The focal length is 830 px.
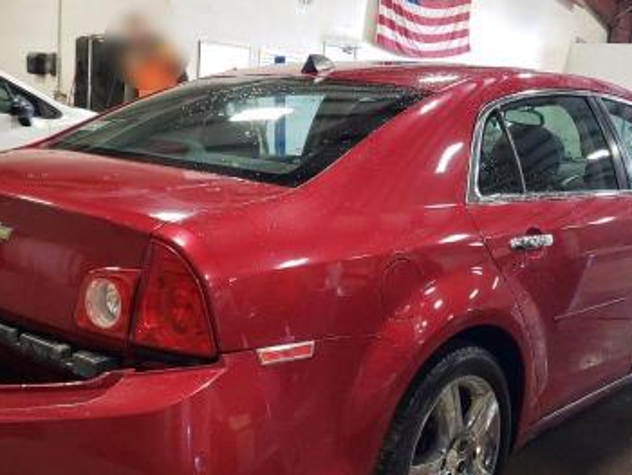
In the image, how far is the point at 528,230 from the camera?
7.70 feet

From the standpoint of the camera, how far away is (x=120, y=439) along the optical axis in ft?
5.00

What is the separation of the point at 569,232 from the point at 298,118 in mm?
883

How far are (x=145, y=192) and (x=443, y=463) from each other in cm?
107

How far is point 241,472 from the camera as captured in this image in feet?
5.19

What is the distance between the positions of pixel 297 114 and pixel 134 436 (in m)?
1.13

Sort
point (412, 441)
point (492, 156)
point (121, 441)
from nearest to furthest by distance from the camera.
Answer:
1. point (121, 441)
2. point (412, 441)
3. point (492, 156)

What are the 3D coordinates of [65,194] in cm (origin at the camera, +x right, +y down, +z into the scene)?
(-54, -9, 179)

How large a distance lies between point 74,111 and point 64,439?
17.0 ft

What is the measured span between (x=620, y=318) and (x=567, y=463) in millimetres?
597

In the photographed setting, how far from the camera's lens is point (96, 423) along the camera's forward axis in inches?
60.2

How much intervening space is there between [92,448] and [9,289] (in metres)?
0.50

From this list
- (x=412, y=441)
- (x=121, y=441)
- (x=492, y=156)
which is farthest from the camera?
(x=492, y=156)

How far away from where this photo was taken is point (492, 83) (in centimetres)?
247

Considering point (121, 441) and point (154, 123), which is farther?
point (154, 123)

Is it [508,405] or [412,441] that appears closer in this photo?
[412,441]

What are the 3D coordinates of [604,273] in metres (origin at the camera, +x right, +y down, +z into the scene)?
(0.91, 0.12, 2.67)

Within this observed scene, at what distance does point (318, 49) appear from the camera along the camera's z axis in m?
10.5

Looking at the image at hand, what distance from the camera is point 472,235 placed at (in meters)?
2.14

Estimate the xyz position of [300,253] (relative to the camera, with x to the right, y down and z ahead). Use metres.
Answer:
(-0.03, 0.03, 1.71)

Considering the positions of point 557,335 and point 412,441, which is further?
point 557,335

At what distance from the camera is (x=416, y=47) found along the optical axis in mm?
11915

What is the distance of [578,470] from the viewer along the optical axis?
2988 mm
